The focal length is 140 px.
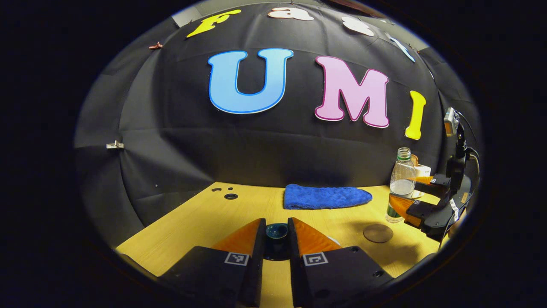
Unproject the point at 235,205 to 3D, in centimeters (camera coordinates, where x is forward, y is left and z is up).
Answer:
(45.0, 13.8, -20.5)

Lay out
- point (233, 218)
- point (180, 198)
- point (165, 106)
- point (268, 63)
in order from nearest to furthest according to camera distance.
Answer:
point (233, 218) → point (268, 63) → point (165, 106) → point (180, 198)

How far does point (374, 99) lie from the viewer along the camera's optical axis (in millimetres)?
401

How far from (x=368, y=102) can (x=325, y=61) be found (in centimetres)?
25.4

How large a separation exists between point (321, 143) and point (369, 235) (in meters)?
0.403

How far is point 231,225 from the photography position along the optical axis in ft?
1.050

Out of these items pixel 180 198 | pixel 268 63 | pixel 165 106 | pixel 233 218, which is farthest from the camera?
pixel 180 198

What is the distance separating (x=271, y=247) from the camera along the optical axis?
100 millimetres

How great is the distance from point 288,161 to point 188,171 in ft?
1.600

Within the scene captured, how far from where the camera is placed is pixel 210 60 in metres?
0.376

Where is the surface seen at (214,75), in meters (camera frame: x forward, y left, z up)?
(0.402, 0.228, 0.353)

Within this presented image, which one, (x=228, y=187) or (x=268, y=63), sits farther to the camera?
(x=228, y=187)

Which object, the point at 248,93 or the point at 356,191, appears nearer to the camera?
the point at 248,93

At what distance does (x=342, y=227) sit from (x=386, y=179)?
0.473 meters

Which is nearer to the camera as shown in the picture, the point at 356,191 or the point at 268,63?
the point at 268,63

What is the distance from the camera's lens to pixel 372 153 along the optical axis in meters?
0.491

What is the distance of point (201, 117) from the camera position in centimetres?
47.4

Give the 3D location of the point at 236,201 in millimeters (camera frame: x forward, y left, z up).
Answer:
(476, 139, -200)

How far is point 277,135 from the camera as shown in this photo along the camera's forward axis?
0.500 m

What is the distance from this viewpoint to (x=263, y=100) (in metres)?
0.446

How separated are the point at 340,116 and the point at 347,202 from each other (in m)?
0.369

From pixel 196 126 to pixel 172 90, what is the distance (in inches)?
9.81

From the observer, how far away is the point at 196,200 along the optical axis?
436mm
